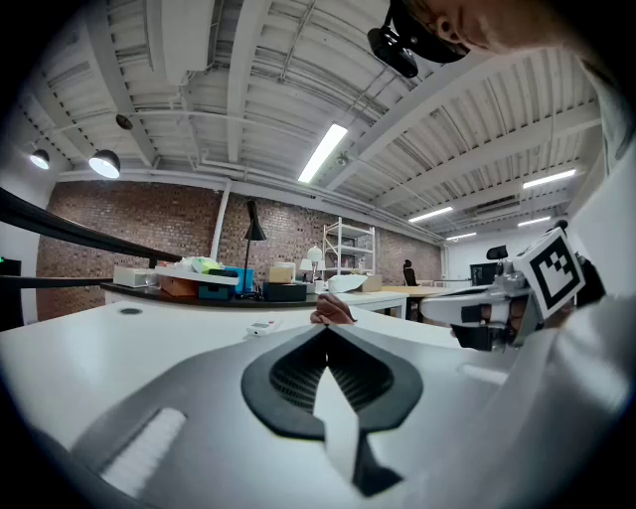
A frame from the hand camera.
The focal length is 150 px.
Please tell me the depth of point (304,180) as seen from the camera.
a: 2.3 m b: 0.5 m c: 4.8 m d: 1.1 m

a: 2.3 m

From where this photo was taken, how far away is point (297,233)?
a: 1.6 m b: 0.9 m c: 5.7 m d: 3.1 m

d: 3.1 m

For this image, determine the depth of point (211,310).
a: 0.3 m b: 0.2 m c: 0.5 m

c: 0.5 m

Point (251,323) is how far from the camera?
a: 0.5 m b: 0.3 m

b: 0.3 m

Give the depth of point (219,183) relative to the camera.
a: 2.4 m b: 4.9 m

a: 2.4 m

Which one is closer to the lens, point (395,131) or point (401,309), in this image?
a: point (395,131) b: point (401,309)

b: point (401,309)

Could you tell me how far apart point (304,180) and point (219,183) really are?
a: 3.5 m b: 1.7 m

b: 1.7 m

